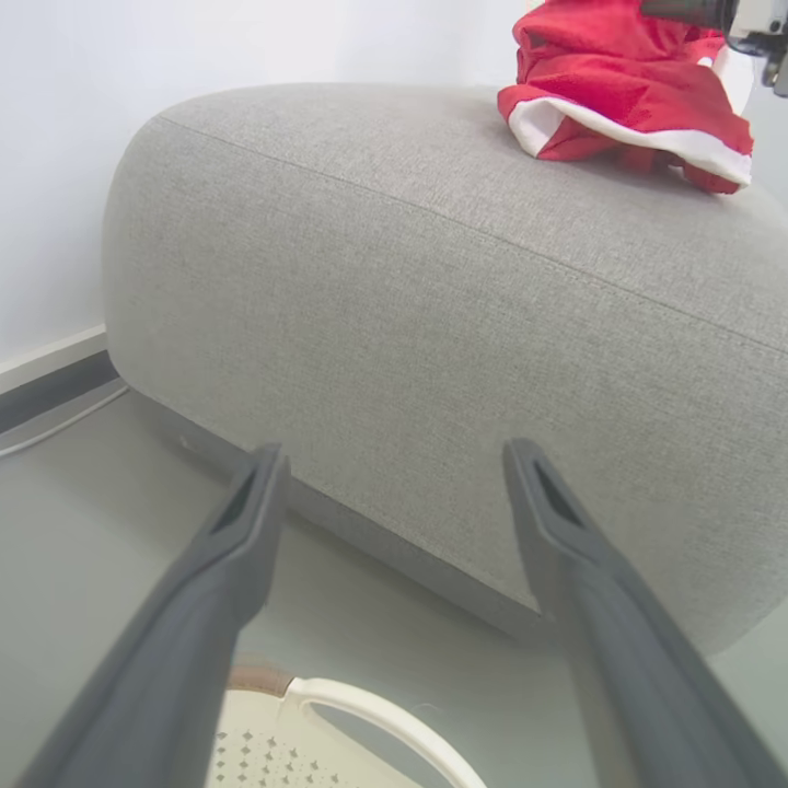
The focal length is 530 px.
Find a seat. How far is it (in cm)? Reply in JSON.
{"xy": [470, 329], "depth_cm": 30.3}
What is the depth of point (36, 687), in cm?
35.2
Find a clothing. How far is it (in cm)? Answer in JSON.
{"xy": [624, 87], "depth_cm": 33.6}
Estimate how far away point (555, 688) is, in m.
0.456
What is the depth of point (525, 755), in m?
0.404
